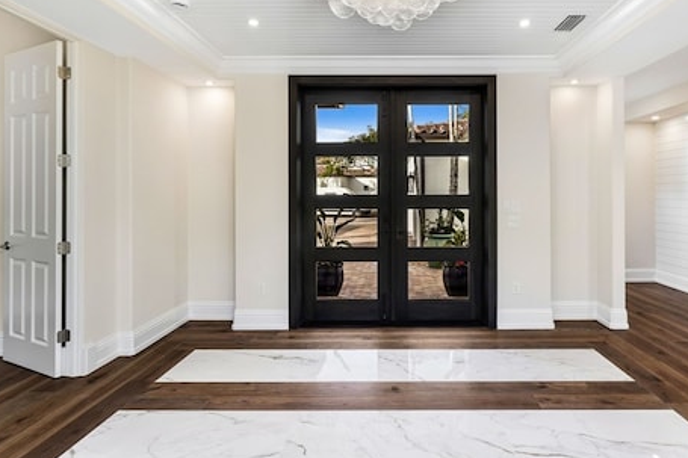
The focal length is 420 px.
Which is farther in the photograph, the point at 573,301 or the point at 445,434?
the point at 573,301

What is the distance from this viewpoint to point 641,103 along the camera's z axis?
5557 mm

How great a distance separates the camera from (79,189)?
12.0ft

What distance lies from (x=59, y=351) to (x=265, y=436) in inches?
79.7

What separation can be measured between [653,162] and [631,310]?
112 inches

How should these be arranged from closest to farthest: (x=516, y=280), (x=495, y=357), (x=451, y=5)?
(x=451, y=5) → (x=495, y=357) → (x=516, y=280)

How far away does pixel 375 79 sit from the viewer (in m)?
4.33

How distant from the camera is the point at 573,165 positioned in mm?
4505

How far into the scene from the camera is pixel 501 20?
10.6 ft

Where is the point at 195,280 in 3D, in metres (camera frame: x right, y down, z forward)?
(-1.66, 0.56, 5.14)

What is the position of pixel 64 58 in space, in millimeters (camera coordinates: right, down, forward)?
(-2193, -1375, 3515)

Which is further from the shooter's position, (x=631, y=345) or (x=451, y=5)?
(x=631, y=345)

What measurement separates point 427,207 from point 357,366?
185cm

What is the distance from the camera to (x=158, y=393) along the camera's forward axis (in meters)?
3.32

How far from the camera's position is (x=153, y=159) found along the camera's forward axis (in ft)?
14.3

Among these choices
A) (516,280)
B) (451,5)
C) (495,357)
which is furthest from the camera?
(516,280)

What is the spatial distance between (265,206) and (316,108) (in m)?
1.21

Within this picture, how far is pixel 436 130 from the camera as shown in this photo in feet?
14.7

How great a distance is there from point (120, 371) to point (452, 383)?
2687 mm

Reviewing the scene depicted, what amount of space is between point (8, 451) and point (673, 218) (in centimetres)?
762

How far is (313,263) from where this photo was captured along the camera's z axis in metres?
4.81

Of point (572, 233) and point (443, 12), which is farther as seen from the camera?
point (572, 233)

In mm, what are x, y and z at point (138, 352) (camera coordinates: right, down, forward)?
(-1821, 1095, 4162)
